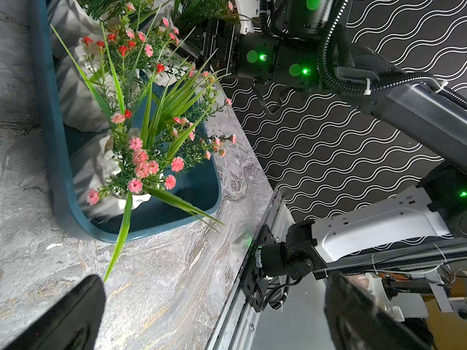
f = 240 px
Input: Should a stitched panorama frame go on the left or right edge to reveal more space on the potted gypsophila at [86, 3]'s side of the gripper?
Output: left
Input: Which side edge, right or left, could the potted gypsophila reach only after the longer sideways trip?
Output: right
